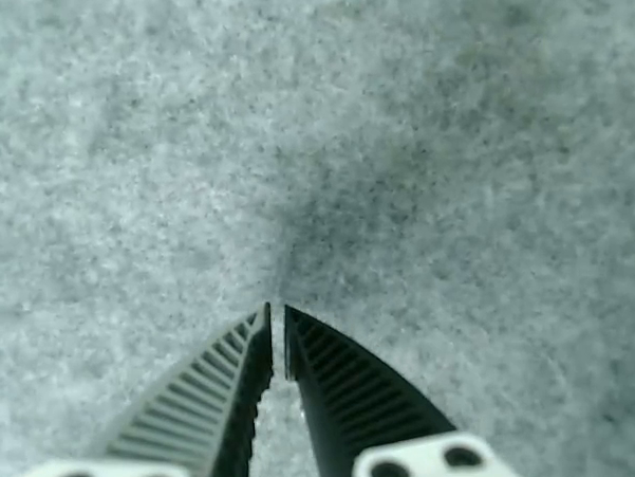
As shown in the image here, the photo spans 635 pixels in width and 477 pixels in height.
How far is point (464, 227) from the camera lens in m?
0.128

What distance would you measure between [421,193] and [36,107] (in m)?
0.101

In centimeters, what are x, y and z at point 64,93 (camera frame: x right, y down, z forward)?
(-6.3, -3.6, 12.1)

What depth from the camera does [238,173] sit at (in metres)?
0.125

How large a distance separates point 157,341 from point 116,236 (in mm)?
32

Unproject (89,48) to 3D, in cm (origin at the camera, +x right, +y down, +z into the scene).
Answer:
(-5.6, -4.7, 11.8)

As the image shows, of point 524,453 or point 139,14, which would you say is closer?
point 139,14

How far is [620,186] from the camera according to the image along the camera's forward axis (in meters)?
0.125

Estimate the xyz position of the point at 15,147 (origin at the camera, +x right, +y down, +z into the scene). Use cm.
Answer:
(-7.7, -2.3, 12.4)

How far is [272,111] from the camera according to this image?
122 millimetres

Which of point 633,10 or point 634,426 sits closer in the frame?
point 633,10

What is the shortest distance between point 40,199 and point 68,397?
5.8cm

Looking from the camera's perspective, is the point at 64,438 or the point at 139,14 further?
the point at 64,438

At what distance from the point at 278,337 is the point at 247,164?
49 millimetres

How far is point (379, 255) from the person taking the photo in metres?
0.130

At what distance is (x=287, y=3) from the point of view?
0.380 feet

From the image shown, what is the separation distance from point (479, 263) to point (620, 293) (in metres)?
0.041

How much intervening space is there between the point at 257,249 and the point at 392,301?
40 millimetres

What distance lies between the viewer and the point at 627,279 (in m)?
0.131

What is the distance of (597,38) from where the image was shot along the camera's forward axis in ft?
0.385

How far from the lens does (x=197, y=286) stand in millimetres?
132
